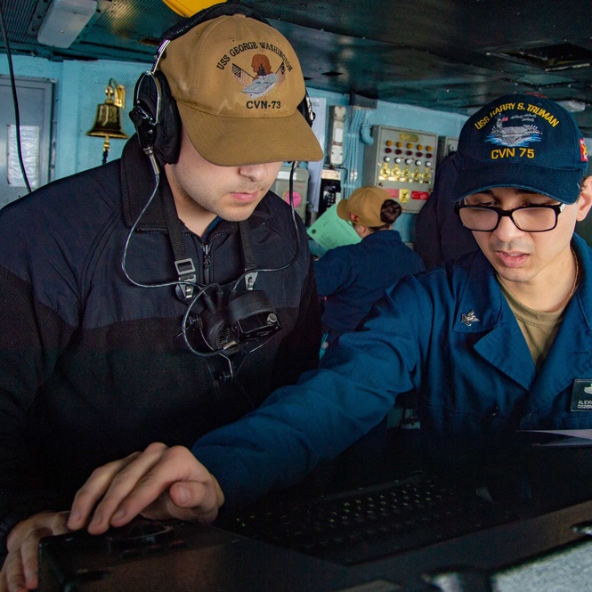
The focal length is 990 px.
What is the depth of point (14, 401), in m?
1.32
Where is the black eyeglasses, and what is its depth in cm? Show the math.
Location: (516, 214)
Opposite edges: (458, 215), (558, 217)
Apparent span = √((558 - 458)² + (217 - 215)²) = 100 px
True span ≈ 14.6 cm
Depth = focal length × true span / apparent span = 990 × 14.6 / 100 = 144.5 cm
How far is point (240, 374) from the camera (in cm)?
152.8
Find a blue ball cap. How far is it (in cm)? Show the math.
Location: (522, 150)
Opposite edges: (458, 146), (586, 151)
Apparent span = √((586 - 458)² + (151 - 146)²) = 128 px
True span ≈ 18.5 cm
Depth = focal length × true span / apparent span = 990 × 18.5 / 128 = 143.1 cm
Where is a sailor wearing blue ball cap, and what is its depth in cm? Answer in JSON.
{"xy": [471, 335], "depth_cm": 154.9}
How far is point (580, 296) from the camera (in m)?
1.54
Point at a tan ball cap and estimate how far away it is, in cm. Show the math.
Location: (239, 93)
Opposite edges: (190, 30), (292, 158)
Apparent span = √((292 - 190)² + (158 - 30)²) = 164 px
True span ≈ 22.0 cm
Depth = focal length × true span / apparent span = 990 × 22.0 / 164 = 132.8 cm
